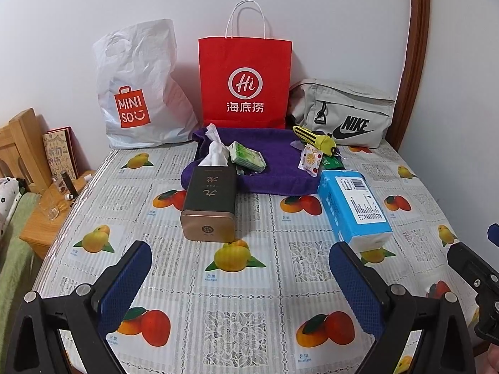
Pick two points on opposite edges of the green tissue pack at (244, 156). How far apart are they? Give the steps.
Actual size ≈ 8.6 cm
Edges: (228, 149), (265, 166)
Apparent size = sqrt((265 - 228)^2 + (166 - 149)^2) = 41 px
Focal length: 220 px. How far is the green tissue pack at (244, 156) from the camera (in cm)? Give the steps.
Distance = focal length * actual size / apparent size = 220 * 8.6 / 41 = 46.1 cm
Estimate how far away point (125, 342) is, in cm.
19.8
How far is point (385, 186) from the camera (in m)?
0.460
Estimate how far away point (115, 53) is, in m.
0.365
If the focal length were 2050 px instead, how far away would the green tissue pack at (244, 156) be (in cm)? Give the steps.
Distance = focal length * actual size / apparent size = 2050 * 8.6 / 41 = 430.0 cm
